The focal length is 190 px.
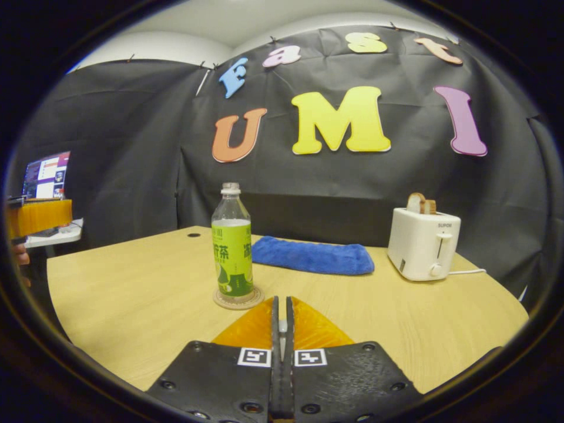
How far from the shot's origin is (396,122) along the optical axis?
0.472 meters

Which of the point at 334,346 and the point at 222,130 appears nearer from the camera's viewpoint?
the point at 334,346

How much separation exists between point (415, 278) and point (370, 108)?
617 millimetres

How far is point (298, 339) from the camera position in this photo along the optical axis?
8.1 centimetres

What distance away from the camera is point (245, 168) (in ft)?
2.560

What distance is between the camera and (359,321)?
217 millimetres

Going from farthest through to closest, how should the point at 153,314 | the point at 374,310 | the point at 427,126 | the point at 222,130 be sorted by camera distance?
the point at 222,130, the point at 427,126, the point at 374,310, the point at 153,314

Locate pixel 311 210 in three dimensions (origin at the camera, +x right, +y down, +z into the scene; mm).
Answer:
(101, -6, 646)

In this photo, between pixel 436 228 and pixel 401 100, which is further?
pixel 401 100

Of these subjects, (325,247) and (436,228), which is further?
(325,247)

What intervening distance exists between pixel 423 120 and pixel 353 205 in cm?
43.0

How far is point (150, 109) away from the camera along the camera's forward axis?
2.559 ft

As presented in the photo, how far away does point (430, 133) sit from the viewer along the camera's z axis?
0.405 m

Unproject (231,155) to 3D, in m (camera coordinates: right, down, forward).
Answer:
(-0.237, -0.301, 0.824)

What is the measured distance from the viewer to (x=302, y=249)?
518 mm

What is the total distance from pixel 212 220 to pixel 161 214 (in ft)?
2.985

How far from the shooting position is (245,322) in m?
0.099

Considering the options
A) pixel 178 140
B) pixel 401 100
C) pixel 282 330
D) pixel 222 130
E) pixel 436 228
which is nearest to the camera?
pixel 282 330

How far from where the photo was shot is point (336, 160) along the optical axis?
1.973 ft

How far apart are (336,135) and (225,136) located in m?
0.559

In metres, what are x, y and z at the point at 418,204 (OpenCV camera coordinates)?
(0.344, -0.022, 0.382)

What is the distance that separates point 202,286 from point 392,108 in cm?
80.0

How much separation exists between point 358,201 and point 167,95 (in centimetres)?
136.6
